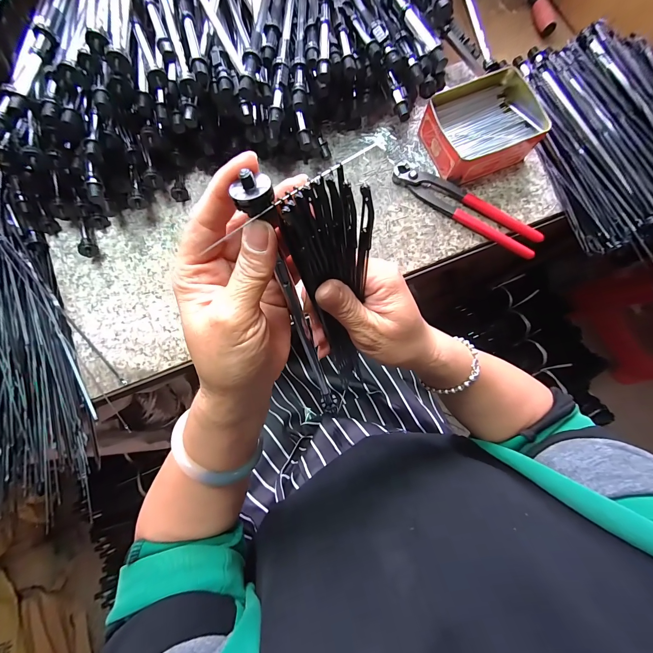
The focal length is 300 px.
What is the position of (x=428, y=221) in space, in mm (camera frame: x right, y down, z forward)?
(129, -133, 378)

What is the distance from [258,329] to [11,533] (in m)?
1.339

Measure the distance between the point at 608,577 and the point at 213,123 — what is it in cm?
50.2

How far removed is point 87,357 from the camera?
352 mm

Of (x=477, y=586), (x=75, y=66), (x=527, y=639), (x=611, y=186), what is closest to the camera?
(x=527, y=639)

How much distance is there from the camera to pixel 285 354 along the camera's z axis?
0.204 m

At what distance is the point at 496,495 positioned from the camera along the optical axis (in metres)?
0.231

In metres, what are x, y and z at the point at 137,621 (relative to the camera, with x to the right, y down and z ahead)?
(-0.128, 0.200, 0.201)

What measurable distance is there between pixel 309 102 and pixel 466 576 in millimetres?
437

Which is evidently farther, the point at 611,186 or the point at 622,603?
the point at 611,186

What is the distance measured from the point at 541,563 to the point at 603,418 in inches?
43.54

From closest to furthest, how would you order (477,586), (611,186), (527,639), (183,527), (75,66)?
(527,639) → (477,586) → (183,527) → (75,66) → (611,186)

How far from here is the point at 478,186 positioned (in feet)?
1.265

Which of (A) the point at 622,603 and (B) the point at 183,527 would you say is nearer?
(A) the point at 622,603

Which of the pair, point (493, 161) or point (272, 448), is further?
point (272, 448)

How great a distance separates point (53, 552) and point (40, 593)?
4.79 inches

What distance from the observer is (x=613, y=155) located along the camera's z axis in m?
0.351

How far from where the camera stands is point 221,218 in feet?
0.492

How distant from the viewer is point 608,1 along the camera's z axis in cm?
40.8

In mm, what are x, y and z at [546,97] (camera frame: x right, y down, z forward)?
(284, -295, 384)

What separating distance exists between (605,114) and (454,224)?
21.6 centimetres

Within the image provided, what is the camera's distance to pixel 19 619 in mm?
895

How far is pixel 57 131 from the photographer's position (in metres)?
0.306
